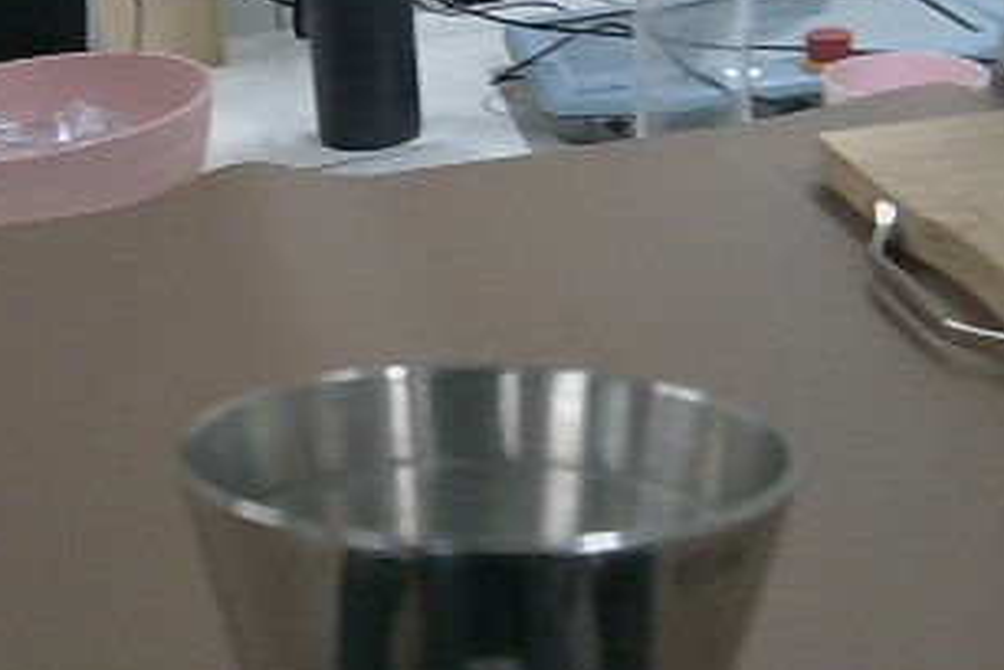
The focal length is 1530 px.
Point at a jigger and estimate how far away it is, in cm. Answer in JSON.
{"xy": [490, 573], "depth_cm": 10.1}
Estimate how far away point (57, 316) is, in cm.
52.2
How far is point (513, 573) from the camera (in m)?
0.101
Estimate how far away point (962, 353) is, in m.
0.431
